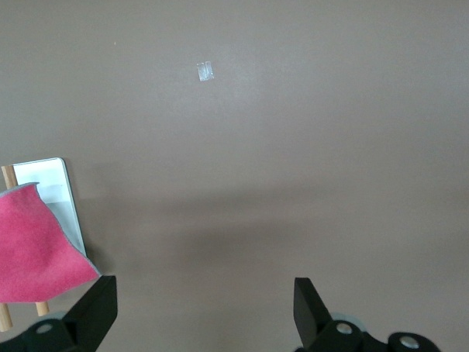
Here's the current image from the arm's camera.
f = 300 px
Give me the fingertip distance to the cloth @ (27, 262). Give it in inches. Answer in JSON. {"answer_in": 16.5}
